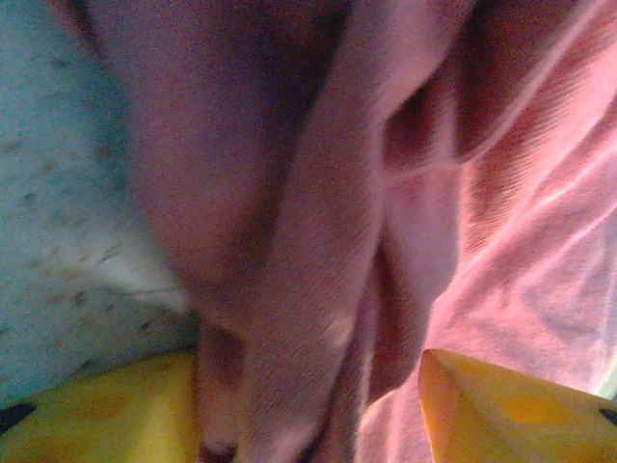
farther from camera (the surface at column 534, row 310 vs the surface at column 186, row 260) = the surface at column 534, row 310
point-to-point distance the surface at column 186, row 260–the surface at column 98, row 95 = 3.2 cm
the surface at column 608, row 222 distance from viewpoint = 13.4 cm
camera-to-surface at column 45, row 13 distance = 5.5 cm
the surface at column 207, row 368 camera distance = 8.2 cm
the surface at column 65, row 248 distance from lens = 6.6 cm
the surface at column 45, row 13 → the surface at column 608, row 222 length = 17.0 cm
